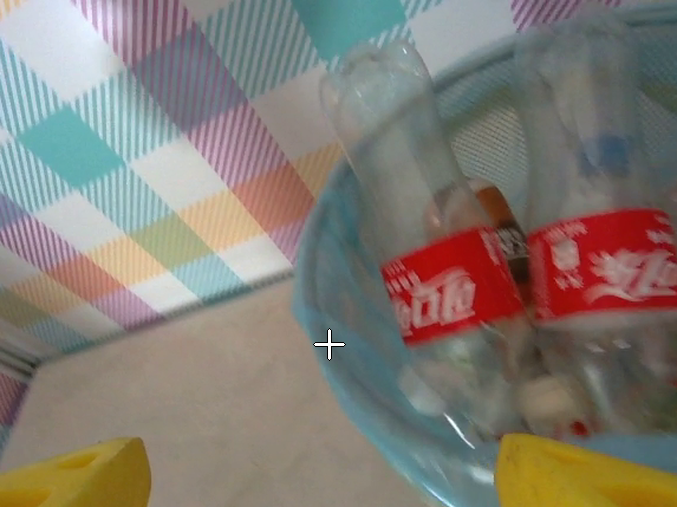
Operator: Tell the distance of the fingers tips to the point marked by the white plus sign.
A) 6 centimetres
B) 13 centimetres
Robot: B
